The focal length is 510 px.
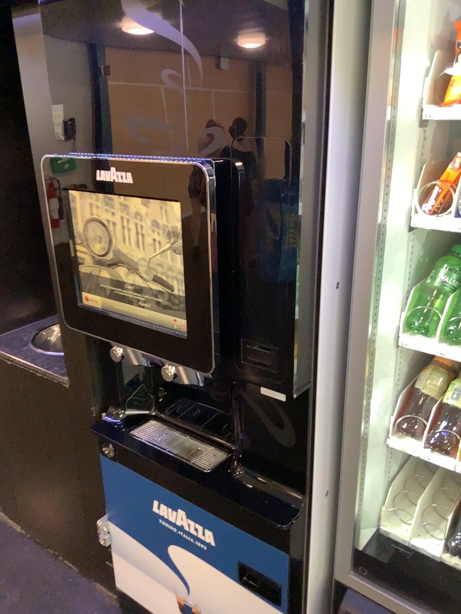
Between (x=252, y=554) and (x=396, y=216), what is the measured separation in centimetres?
83

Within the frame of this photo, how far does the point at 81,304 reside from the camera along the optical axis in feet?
4.03

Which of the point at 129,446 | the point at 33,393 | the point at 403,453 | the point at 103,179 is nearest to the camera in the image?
the point at 103,179

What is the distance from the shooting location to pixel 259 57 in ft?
2.70

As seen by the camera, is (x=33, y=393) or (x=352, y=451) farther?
(x=33, y=393)

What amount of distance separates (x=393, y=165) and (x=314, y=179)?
0.22 meters

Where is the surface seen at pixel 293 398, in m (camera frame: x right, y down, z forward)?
(0.13, 0.20, 1.06)

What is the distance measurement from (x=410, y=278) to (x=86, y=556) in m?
1.50

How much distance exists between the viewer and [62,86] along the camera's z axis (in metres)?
1.14

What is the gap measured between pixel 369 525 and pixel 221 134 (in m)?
1.06

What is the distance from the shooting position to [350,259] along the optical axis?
1.02m

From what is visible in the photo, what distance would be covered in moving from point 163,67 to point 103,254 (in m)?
0.42

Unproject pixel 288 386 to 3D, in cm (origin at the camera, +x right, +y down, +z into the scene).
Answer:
(12, 17, 101)

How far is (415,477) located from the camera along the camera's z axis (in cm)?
148

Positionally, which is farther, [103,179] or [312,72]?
[103,179]

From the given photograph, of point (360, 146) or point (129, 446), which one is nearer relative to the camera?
point (360, 146)

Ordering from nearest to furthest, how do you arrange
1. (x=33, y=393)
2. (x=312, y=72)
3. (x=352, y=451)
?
(x=312, y=72)
(x=352, y=451)
(x=33, y=393)

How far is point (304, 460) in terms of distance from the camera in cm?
111

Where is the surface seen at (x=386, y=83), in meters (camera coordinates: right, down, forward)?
(0.27, -0.37, 0.87)

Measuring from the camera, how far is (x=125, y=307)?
116cm

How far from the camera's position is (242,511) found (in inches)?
45.4

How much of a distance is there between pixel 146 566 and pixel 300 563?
50 cm

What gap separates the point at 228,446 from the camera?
127 cm
